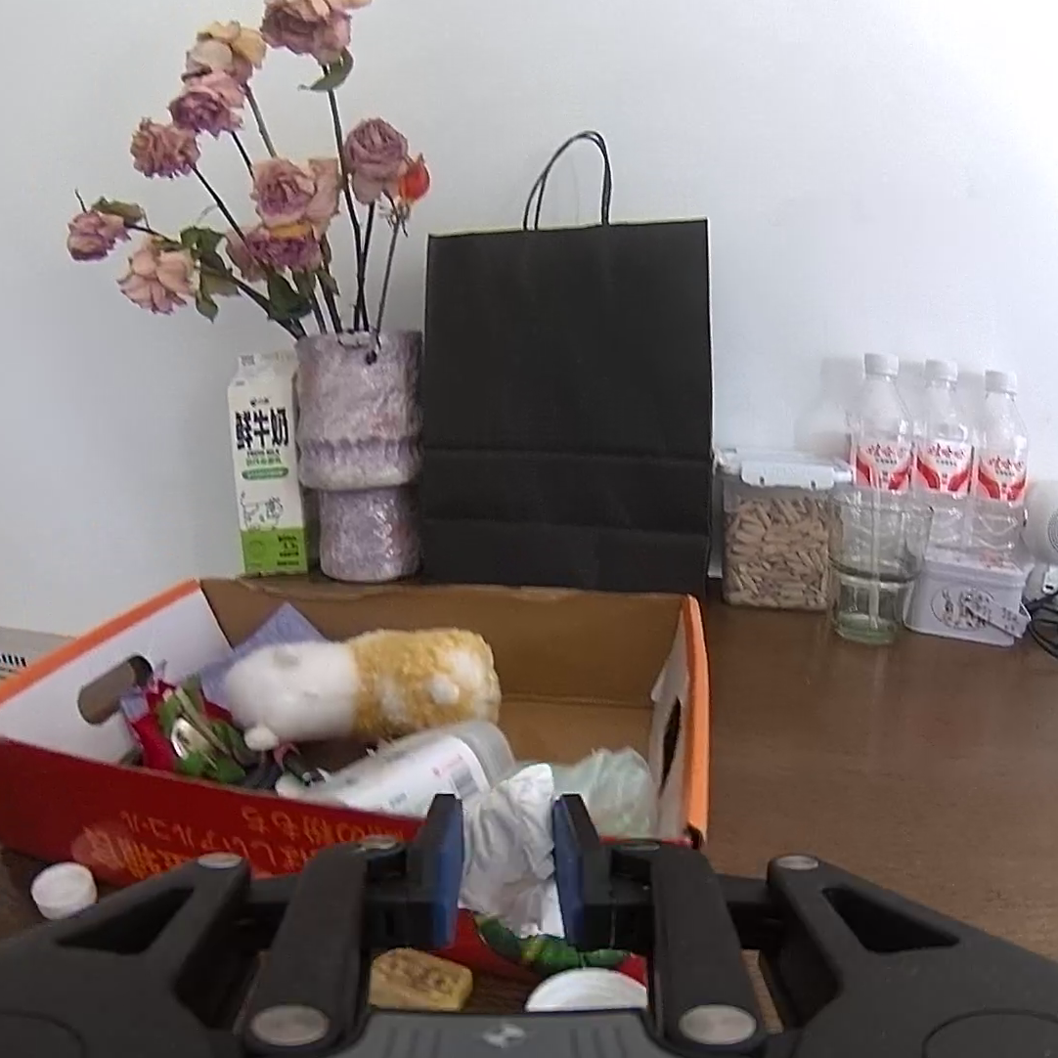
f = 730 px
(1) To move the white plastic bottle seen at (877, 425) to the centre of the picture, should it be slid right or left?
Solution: left
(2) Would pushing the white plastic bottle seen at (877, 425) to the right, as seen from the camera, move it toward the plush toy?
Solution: no
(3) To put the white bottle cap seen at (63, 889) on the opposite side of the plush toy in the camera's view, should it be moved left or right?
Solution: right
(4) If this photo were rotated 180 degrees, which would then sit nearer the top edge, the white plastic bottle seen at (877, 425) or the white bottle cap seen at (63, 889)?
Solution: the white bottle cap
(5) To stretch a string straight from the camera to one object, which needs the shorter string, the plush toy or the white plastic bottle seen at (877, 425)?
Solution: the plush toy
